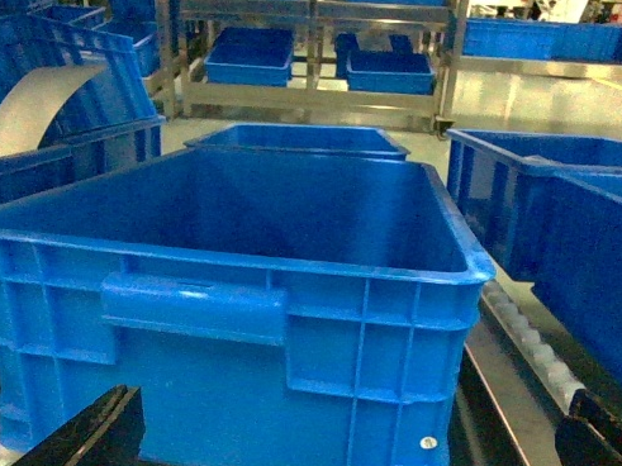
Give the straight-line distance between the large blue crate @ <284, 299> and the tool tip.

18.0 cm

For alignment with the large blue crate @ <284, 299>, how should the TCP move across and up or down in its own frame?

2.2 cm to the left and 8.3 cm down

